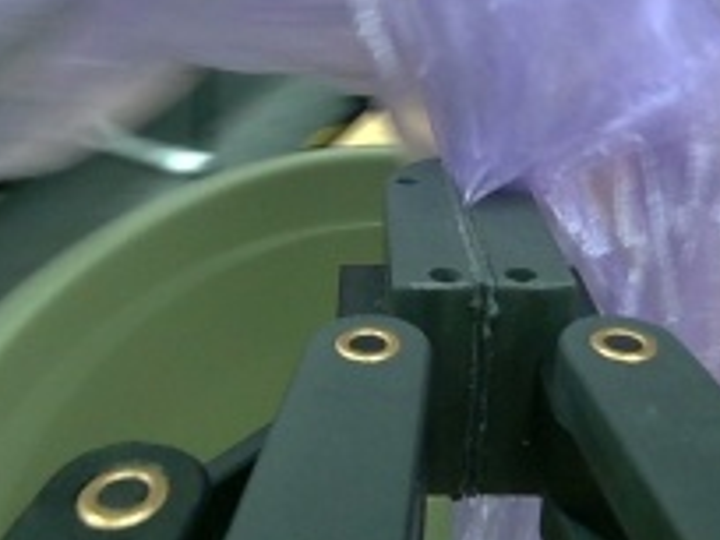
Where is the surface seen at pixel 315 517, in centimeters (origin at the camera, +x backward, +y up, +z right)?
(-5.3, -1.7, -0.3)

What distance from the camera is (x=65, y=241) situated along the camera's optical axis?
6.351 ft

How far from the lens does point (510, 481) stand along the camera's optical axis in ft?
0.286

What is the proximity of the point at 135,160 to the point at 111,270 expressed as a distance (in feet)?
6.429

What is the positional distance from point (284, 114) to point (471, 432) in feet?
6.815

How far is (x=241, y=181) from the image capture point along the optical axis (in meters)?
0.283

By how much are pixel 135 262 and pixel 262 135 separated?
1812mm

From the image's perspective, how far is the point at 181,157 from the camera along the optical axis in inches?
79.48

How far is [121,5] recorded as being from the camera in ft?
0.406

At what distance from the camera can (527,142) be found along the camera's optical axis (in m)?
0.107

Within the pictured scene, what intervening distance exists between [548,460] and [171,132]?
2.214 meters

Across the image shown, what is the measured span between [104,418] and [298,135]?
5.805 feet

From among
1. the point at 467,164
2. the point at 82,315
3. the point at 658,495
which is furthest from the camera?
the point at 82,315

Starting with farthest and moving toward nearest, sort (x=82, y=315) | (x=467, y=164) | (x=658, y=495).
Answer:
(x=82, y=315) → (x=467, y=164) → (x=658, y=495)

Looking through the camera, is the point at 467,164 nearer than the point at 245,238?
Yes

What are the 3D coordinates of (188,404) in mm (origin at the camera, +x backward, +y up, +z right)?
(-302, -51, -66)

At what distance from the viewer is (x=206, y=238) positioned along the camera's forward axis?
0.947 ft

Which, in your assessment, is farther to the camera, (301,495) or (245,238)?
(245,238)

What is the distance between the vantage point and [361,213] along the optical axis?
0.957 ft

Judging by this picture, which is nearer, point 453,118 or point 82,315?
point 453,118

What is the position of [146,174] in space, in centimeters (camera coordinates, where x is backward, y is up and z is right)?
(-207.0, 25.8, -57.2)

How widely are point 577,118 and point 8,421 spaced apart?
8.56 inches

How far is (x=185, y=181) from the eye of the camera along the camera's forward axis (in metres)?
1.983
